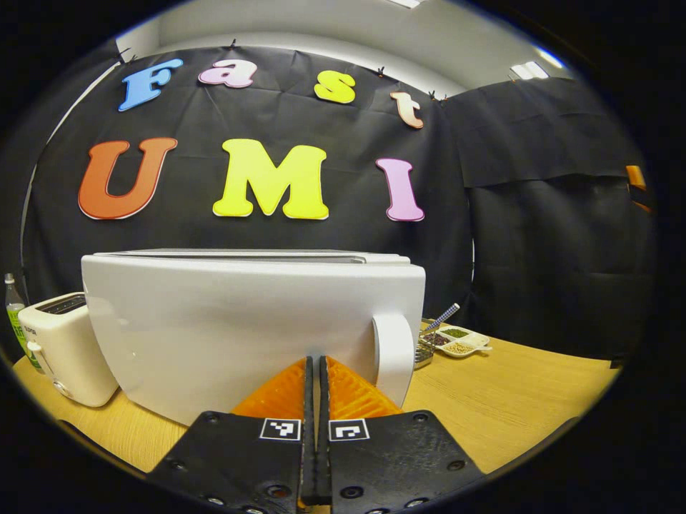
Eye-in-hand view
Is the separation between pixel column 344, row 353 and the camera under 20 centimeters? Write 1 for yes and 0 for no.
1
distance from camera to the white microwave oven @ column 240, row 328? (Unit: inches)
about 5.1 inches
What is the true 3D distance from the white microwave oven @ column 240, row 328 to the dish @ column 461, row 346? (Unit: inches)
about 20.0 inches
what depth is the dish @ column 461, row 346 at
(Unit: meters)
about 0.450 meters
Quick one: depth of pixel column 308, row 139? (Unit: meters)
about 0.712 meters
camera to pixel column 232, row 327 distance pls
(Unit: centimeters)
about 12.8 centimeters
